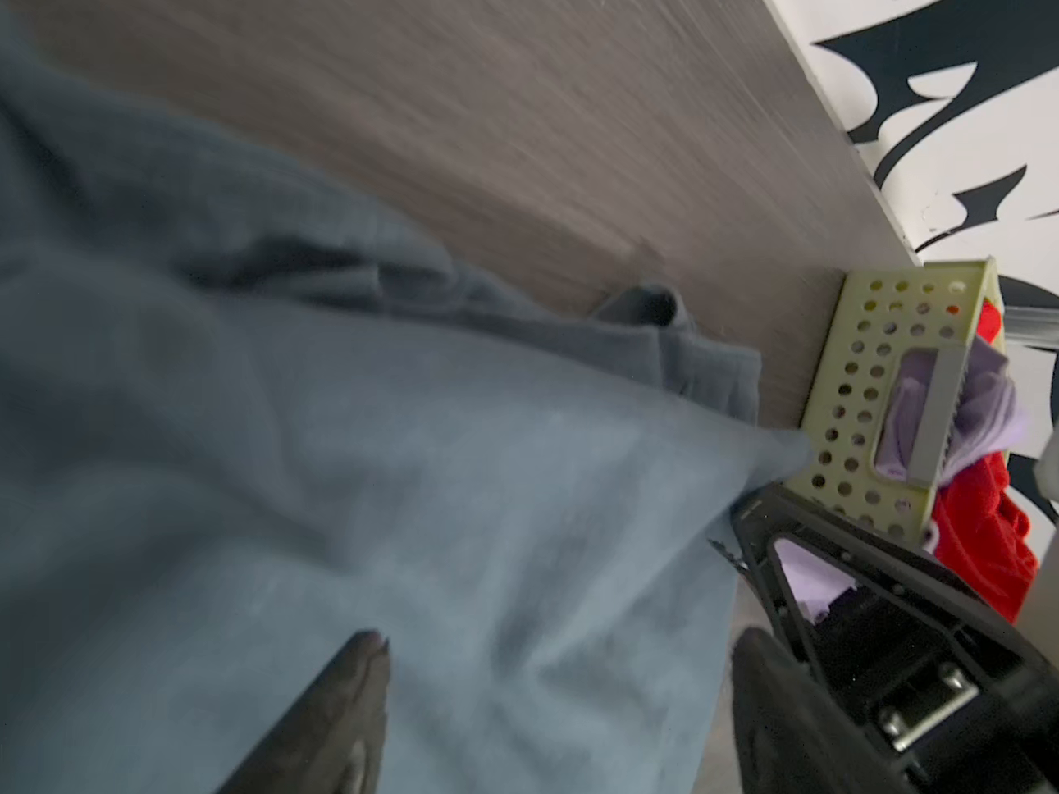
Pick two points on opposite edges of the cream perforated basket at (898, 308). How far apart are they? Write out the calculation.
Actual span ≈ 8.4 cm
Edges: (821, 357), (955, 404)
Span in the image = √((955 − 821)² + (404 − 357)²) = 142 px
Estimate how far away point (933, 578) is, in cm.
16.0
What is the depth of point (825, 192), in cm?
36.1
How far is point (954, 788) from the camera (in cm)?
14.2
